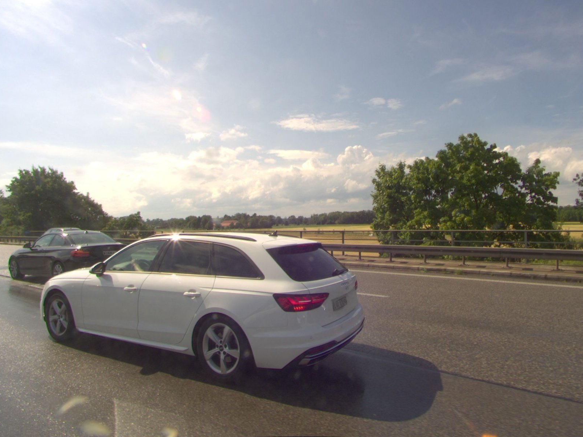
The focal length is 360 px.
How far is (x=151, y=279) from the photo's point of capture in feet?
13.1

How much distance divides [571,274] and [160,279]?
37.1 ft

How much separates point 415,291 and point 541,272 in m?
5.19

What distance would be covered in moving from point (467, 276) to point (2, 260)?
19877 millimetres

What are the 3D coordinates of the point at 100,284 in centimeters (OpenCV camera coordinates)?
(-231, 77, 438)

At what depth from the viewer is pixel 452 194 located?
61.3 feet

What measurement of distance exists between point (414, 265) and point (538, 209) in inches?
424

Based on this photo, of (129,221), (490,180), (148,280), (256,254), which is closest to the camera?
(256,254)

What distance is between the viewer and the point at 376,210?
21386 millimetres

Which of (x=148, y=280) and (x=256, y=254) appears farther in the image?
(x=148, y=280)

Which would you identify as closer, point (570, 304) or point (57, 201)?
point (570, 304)

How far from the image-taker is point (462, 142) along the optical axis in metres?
19.1

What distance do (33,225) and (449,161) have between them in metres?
49.2

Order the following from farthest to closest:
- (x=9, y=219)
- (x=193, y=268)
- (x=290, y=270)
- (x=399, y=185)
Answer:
1. (x=9, y=219)
2. (x=399, y=185)
3. (x=193, y=268)
4. (x=290, y=270)

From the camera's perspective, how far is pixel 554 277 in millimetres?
9988

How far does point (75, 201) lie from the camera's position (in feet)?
155

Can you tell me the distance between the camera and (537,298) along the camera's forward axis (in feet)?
23.5

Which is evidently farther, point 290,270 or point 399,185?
point 399,185

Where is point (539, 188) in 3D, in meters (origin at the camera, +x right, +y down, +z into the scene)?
(13.05, -1.49, 18.58)

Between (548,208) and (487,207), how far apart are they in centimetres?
455

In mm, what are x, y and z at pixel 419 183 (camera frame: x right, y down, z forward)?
(6951, -1833, 19270)

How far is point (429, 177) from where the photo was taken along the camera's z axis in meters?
18.7

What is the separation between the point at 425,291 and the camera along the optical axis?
26.4 ft
